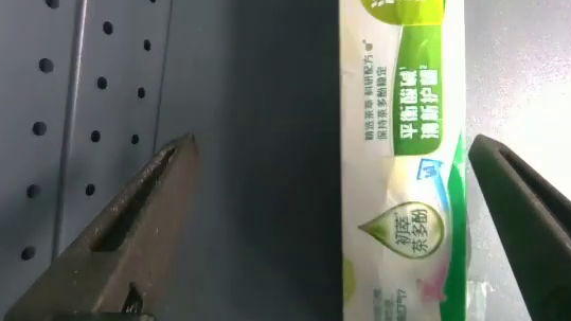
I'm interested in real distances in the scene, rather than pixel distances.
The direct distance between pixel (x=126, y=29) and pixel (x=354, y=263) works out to 173 millimeters.
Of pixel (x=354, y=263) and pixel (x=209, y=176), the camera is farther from pixel (x=209, y=176).
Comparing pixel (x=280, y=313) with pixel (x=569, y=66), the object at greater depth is pixel (x=280, y=313).
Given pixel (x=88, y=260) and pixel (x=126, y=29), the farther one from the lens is pixel (x=126, y=29).
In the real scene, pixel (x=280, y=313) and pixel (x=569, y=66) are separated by 175 millimeters, point to point.
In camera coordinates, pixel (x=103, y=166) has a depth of 186 millimeters.
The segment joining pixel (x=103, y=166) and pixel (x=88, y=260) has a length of 123 millimeters.
